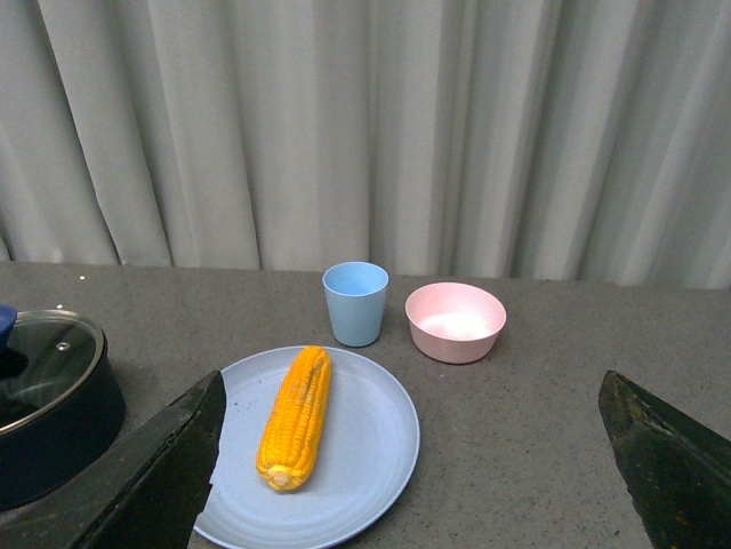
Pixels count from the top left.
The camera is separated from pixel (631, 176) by 25.7 inches.
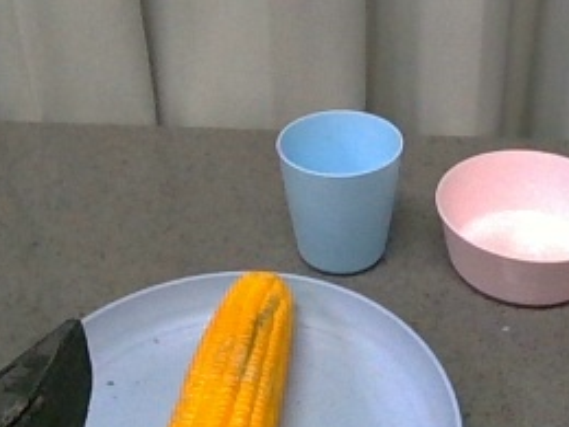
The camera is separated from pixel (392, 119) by 28.7 inches.
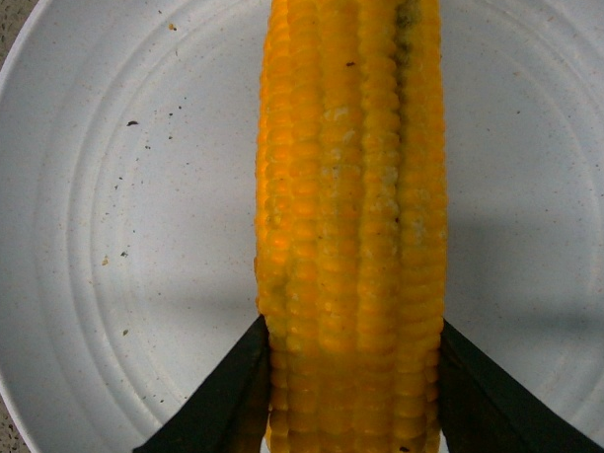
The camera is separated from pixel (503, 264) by 4.8 inches.
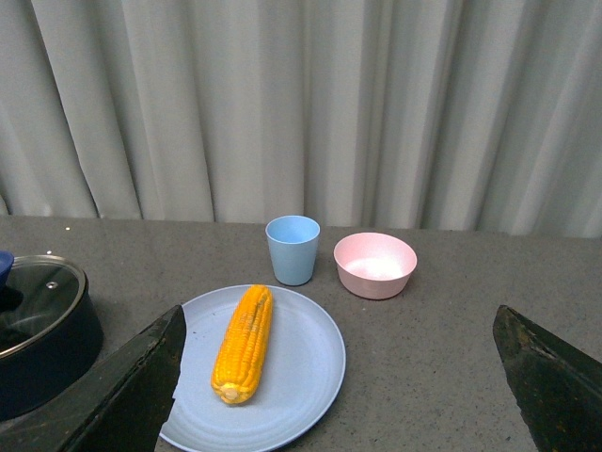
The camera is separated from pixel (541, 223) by 27.5 inches.
